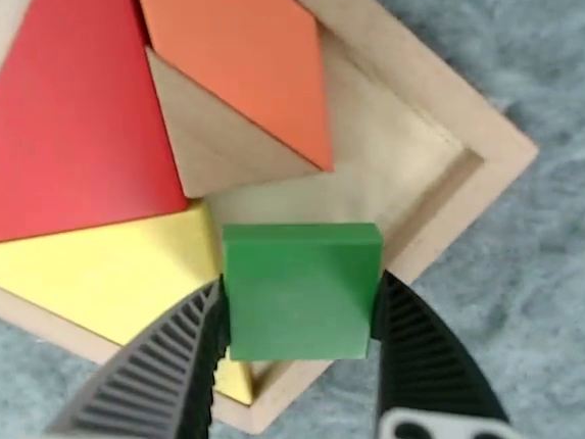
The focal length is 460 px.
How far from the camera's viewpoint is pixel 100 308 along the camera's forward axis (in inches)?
5.15

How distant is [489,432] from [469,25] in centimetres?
9.0

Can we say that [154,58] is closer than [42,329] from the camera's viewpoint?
Yes

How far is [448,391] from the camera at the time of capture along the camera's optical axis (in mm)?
84

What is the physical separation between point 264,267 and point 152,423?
0.043 meters

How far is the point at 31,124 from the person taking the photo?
0.108 m

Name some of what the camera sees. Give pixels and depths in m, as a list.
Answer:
- yellow triangle (114, 275): 0.126 m
- tray (450, 188): 0.124 m
- green square (302, 301): 0.114 m

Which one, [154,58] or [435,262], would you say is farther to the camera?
[435,262]

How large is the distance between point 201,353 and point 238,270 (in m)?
0.022

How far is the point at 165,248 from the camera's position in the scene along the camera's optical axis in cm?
12.3

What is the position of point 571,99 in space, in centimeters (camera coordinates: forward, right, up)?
(12.1, 7.2, 3.1)

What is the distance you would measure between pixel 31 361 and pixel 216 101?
109mm

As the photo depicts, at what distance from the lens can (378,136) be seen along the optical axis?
4.75 inches

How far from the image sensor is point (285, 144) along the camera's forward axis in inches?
4.43

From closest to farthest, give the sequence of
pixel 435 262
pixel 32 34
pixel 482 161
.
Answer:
pixel 32 34, pixel 482 161, pixel 435 262

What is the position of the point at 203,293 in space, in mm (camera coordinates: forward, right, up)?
(112, -22, -18)

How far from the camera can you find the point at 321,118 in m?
0.111

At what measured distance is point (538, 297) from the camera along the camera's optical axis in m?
0.148
